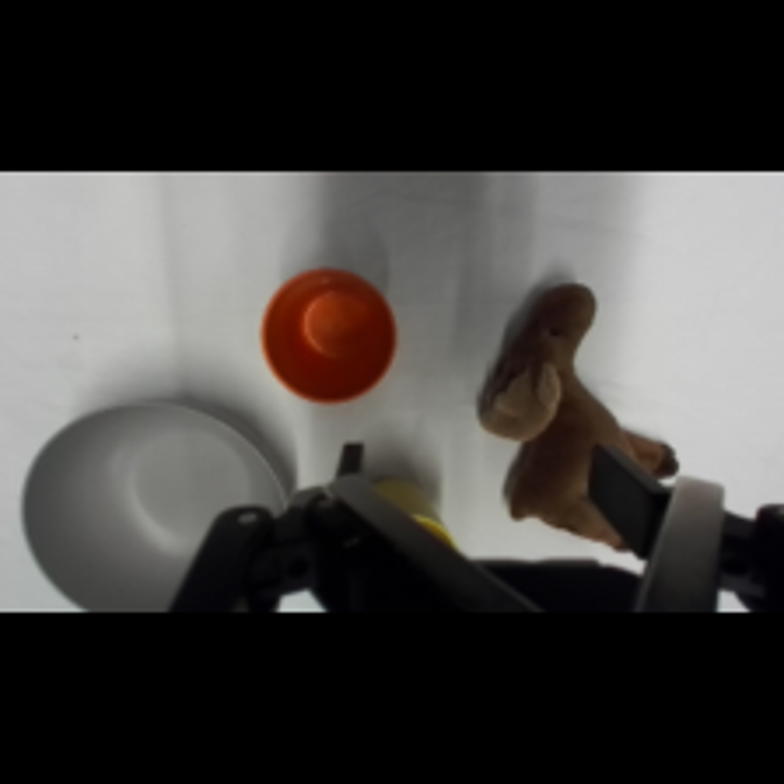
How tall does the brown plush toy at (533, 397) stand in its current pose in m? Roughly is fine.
0.06
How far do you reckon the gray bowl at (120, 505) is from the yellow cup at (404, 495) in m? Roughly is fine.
0.23
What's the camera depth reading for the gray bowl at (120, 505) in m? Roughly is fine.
0.34
